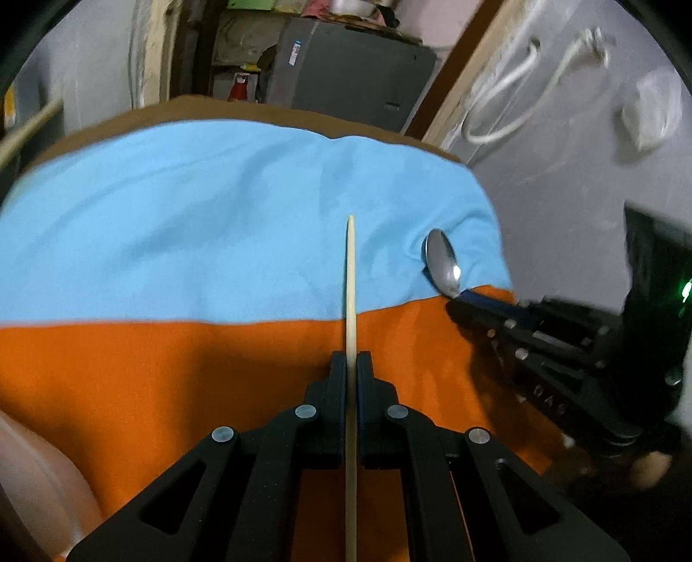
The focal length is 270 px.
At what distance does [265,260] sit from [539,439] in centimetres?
22.9

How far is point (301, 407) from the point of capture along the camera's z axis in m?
0.078

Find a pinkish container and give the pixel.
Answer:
(26, 476)

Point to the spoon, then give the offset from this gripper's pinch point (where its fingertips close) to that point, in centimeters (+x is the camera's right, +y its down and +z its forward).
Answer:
(442, 260), offset (6.4, -5.6, 3.8)

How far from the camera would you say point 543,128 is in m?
0.423

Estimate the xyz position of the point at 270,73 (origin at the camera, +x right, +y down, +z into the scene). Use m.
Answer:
(-0.368, -1.050, 0.914)

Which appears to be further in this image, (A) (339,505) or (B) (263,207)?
(B) (263,207)

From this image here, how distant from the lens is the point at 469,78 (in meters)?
0.452

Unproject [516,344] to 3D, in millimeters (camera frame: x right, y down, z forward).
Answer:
(92, 29, 122)

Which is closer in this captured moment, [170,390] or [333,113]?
[170,390]

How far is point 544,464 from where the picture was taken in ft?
0.406

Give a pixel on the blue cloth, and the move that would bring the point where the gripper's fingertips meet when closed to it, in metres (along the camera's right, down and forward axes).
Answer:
(195, 225), offset (-0.082, -0.071, -0.007)

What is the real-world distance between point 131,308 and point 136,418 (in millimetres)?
50

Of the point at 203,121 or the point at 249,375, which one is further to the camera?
the point at 203,121

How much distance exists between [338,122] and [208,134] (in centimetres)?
13.6

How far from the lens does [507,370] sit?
0.388ft

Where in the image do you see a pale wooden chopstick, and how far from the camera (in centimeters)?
[350, 277], 14.5 centimeters

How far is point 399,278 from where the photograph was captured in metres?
0.162

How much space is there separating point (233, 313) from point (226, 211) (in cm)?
5.9

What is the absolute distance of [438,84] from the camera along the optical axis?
0.542m

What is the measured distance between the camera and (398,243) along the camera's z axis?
0.565ft
